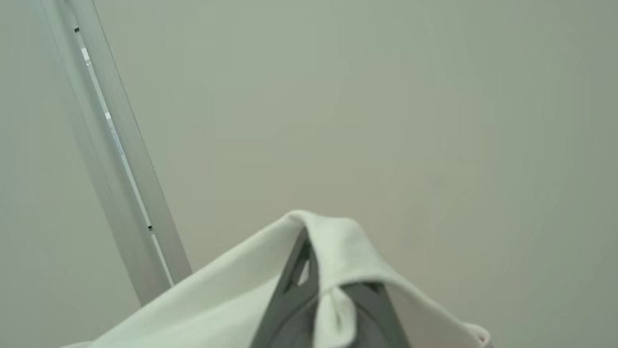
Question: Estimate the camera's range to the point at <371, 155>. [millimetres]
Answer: roughly 441 millimetres

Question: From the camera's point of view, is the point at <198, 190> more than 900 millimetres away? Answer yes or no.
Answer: no

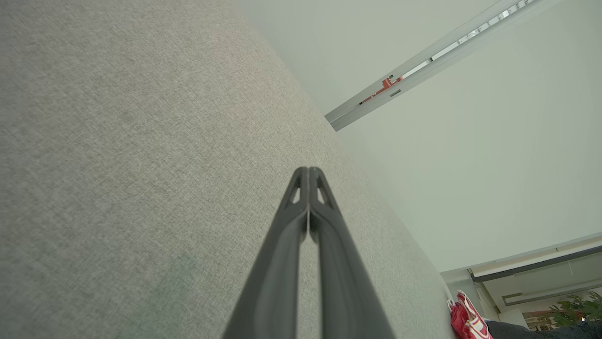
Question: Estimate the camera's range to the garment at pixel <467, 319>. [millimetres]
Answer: roughly 477 millimetres

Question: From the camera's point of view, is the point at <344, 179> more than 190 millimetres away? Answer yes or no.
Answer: yes

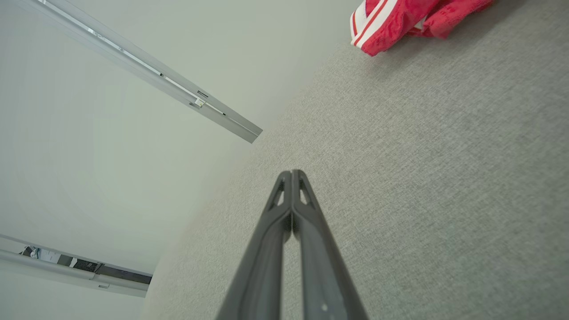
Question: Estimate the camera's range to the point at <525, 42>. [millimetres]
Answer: roughly 140 millimetres

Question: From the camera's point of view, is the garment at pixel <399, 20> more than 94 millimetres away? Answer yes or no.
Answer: yes

